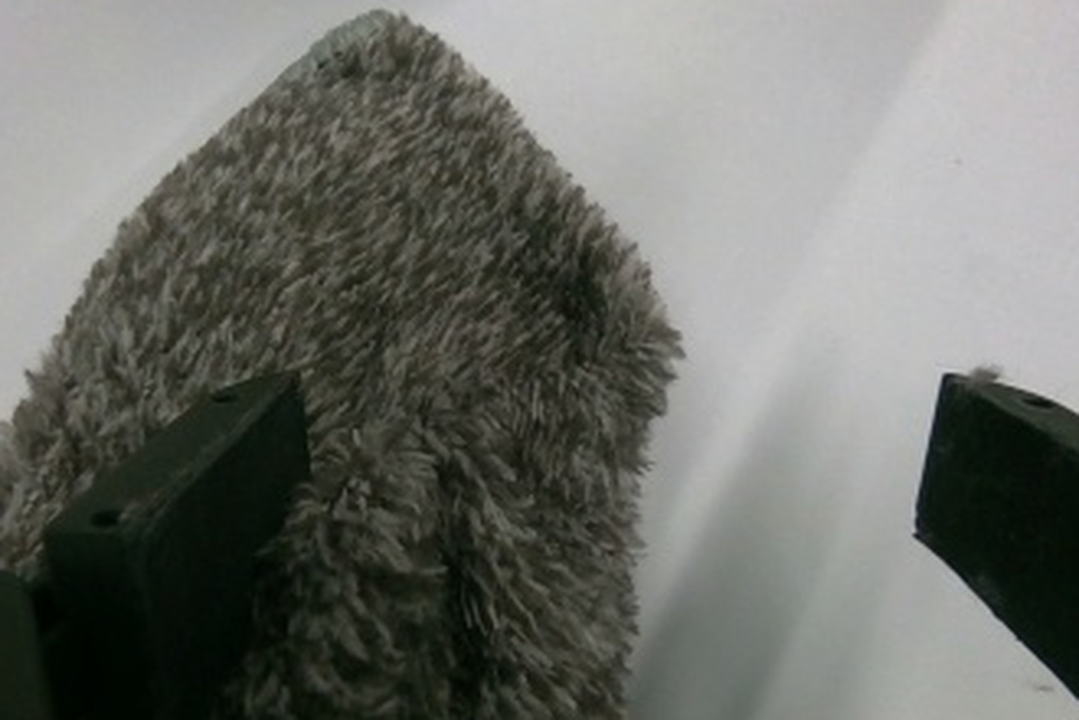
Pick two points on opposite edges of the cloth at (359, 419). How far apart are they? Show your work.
True size ≈ 10.1 cm
Endpoints: (116, 242), (637, 621)
Apparent size = √((637 - 116)² + (621 - 242)²) = 644 px
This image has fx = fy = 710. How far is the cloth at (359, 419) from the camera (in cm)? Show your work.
Distance from the camera = focal length · true size / apparent size = 710 · 10.1 / 644 = 11.1 cm
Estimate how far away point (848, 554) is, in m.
0.130
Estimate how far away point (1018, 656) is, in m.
0.125
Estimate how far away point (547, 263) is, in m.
0.133
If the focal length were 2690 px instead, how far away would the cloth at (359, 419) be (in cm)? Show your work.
Distance from the camera = focal length · true size / apparent size = 2690 · 10.1 / 644 = 42.2 cm
